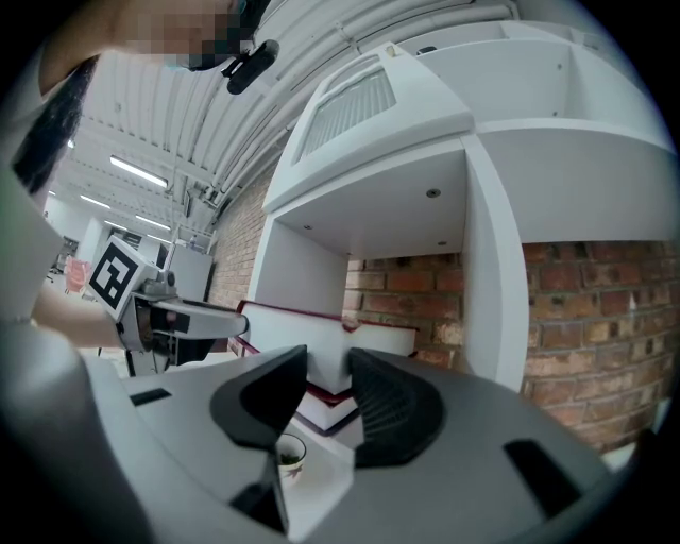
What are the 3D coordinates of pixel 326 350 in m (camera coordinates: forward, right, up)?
(0.102, -0.005, -0.054)

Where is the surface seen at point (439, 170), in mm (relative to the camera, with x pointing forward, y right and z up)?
(111, 91, 87)

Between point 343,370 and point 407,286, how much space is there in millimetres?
331

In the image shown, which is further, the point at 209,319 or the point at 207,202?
the point at 207,202

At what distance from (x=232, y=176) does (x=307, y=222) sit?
2167mm

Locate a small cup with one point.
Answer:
(289, 454)

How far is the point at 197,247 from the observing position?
1.90 meters

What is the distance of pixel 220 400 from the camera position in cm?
3.8

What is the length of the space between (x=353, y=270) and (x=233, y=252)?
137.6cm

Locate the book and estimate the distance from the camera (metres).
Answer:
(318, 325), 0.109 metres

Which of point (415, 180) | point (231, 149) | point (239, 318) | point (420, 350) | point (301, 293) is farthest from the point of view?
point (231, 149)

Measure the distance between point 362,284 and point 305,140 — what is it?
0.38 meters

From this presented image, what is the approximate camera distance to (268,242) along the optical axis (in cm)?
23.5

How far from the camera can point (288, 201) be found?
0.724ft

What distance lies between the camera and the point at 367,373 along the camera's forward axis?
83 millimetres

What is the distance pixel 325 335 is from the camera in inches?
4.11

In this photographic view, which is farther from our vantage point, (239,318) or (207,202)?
(207,202)

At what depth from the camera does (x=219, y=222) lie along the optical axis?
8.572 ft

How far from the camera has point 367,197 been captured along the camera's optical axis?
0.17 meters
